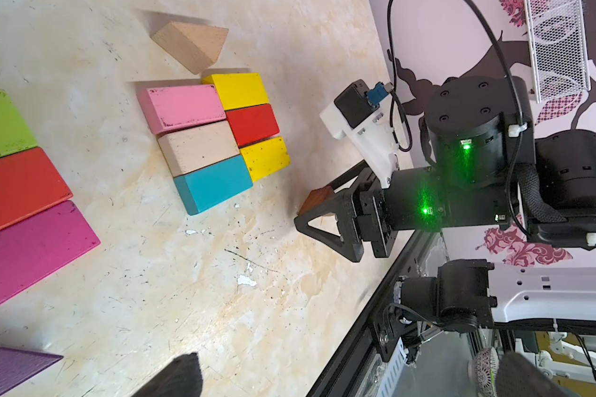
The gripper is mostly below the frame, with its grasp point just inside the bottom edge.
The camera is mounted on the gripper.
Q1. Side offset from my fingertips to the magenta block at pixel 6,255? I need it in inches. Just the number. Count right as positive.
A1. -6.4

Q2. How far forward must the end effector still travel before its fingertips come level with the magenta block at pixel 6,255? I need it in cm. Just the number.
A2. 6.2

